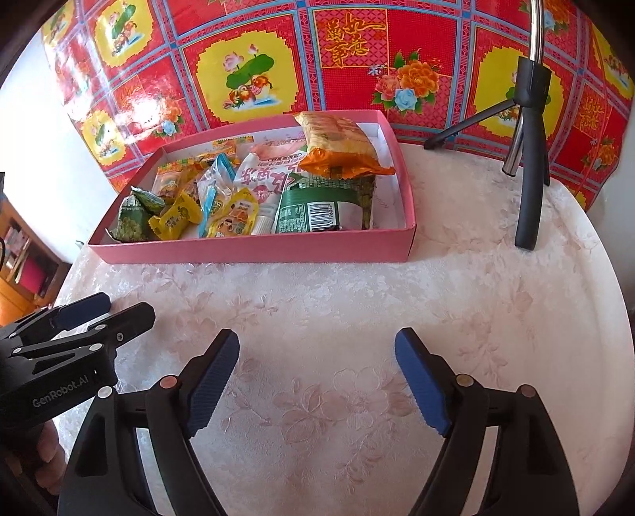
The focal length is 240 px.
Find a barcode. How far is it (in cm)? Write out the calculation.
Location: (320, 212)
Opposite edges: (308, 217), (335, 214)
Apparent size = √((335 - 308)² + (217 - 214)²) = 27 px
Physical size ≈ 1.4 cm
Depth = focal length × physical size / apparent size = 240 × 1.4 / 27 = 12.4 cm
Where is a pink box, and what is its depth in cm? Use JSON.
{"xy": [389, 241], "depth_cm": 12.5}
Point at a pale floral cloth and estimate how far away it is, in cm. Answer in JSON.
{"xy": [316, 427], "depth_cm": 9.9}
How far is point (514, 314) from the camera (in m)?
0.114
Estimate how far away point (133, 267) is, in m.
0.171
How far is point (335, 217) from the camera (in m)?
0.128
